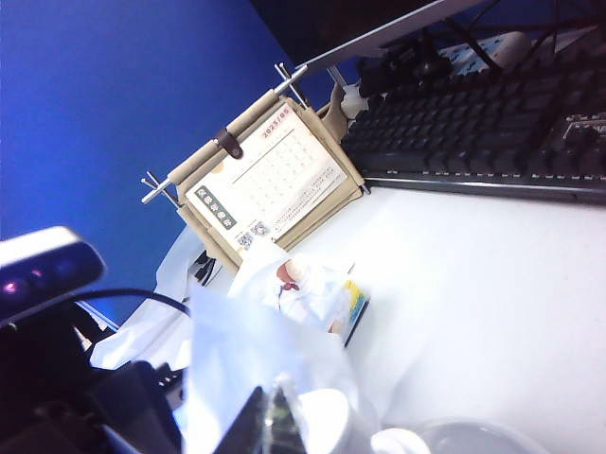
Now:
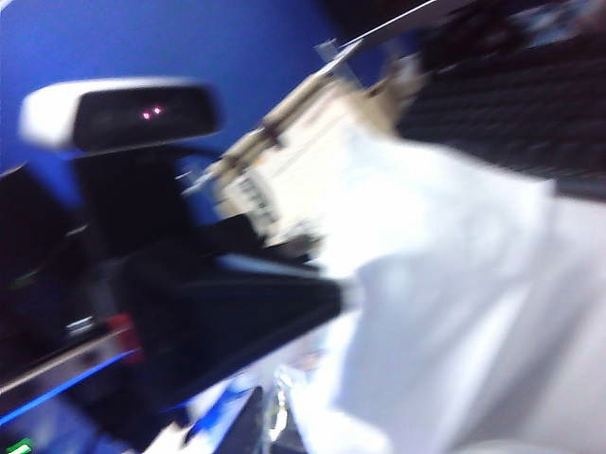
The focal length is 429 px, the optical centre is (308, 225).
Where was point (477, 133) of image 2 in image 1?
[409, 146]
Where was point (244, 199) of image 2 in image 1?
[202, 204]
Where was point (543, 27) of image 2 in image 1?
[463, 62]
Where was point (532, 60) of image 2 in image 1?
[453, 87]
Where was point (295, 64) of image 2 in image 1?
[249, 86]
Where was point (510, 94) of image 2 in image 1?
[436, 114]
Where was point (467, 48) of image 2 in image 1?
[401, 77]
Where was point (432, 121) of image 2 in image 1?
[372, 137]
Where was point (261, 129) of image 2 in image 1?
[220, 139]
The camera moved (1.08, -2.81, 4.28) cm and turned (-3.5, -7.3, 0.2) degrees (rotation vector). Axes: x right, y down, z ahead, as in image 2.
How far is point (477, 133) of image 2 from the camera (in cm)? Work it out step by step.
In image 1: (409, 146)
Lens distortion: small
With the camera's turn undone = (409, 146) rotated by (3.5, 7.3, -0.2) degrees = (470, 114)
Shift in y = 114 - 133 = -19 px
Pixels from centre = 114 - 225 = -111 px
Depth = (focal length * move down - pixels from centre * move ahead) / shift = (429 * (-2.81) - (-111) * 4.28) / (-19) = (-1205.49 - (-475.08)) / (-19) = -730.41 / (-19) = 38.4 cm
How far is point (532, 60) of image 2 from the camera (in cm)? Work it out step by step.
In image 1: (453, 87)
Lens distortion: small
With the camera's turn undone = (453, 87) rotated by (3.5, 7.3, -0.2) degrees = (521, 48)
Shift in y = 48 - 60 = -12 px
Pixels from centre = 48 - 225 = -177 px
Depth = (focal length * move down - pixels from centre * move ahead) / shift = (429 * (-2.81) - (-177) * 4.28) / (-12) = (-1205.49 - (-757.56)) / (-12) = -447.93 / (-12) = 37.3 cm
